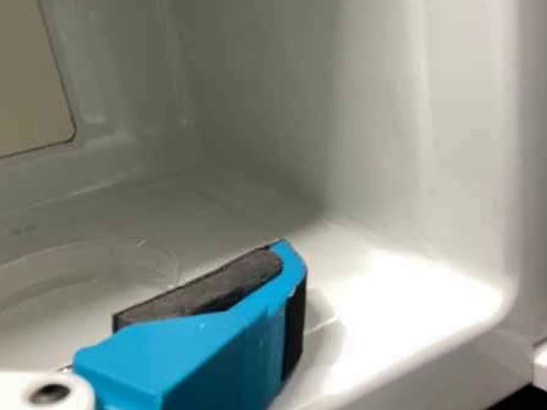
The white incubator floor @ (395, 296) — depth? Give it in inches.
Depth: 7.9 inches.
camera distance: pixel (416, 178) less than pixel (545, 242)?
No.
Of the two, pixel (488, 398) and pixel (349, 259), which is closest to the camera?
Pixel (488, 398), by the look of it.
